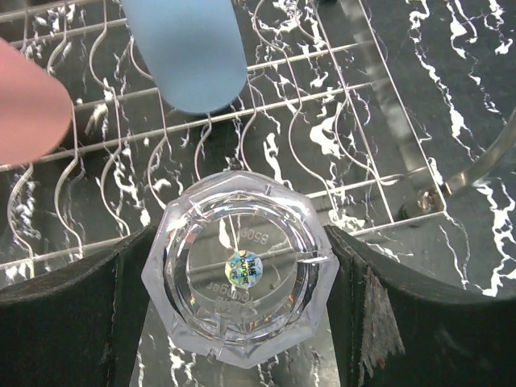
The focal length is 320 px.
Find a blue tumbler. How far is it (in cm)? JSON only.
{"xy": [189, 40], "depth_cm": 21.2}
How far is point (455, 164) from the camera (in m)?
0.287
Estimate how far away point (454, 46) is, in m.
0.321
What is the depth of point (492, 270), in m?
0.260
